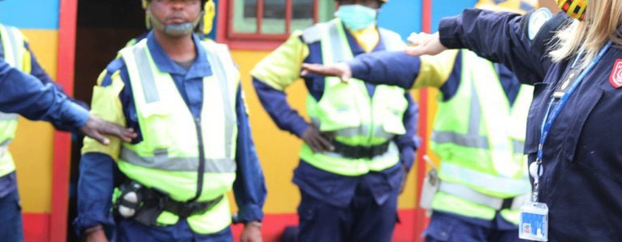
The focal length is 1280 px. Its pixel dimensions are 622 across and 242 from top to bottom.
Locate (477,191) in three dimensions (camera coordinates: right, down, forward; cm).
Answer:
(84, 36, 644)

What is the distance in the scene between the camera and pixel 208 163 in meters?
5.61

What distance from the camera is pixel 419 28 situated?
29.4ft

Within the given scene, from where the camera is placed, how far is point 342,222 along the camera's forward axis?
24.0 ft

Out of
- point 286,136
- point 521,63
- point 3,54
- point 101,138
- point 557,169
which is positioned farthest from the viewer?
point 286,136

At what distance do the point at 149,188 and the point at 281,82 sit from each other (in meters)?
2.04

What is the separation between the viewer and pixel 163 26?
19.0 feet

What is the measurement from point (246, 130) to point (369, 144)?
4.83 feet

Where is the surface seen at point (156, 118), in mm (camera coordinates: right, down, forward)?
(-664, -10, 5551)

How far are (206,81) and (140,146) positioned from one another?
0.42 m

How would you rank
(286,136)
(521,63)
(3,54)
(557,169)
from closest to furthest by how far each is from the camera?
(557,169) < (521,63) < (3,54) < (286,136)

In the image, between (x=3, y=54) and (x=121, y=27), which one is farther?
(x=121, y=27)

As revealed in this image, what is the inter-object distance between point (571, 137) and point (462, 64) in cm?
325

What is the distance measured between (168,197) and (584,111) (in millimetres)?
2650

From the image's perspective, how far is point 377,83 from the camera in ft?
19.8

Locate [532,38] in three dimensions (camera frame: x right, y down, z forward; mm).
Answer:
(681, -254, 3923)

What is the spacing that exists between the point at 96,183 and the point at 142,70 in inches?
20.9

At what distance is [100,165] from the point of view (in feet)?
18.6

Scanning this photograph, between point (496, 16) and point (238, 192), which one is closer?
point (496, 16)

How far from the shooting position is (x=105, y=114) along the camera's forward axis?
563 centimetres

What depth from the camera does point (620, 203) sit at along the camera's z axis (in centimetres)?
328

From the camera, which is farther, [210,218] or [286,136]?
[286,136]

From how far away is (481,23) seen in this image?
13.8ft
